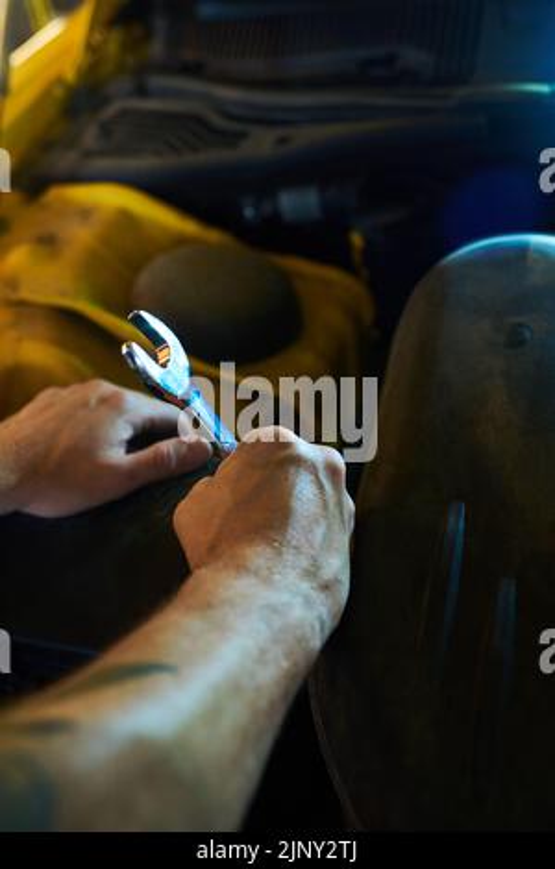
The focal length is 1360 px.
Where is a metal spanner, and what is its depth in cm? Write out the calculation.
Pixel: (174, 379)
Edges: (130, 315), (228, 453)
Size in the image = √((228 − 130)² + (453 − 315)²) = 169 px
True size ≈ 9.0 cm
Distance from the camera = focal length × true size ÷ size in the image = 1360 × 9.0 ÷ 169 = 72.4 cm
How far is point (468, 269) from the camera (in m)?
0.789
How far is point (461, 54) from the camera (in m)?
1.006
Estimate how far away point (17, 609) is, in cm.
78.2
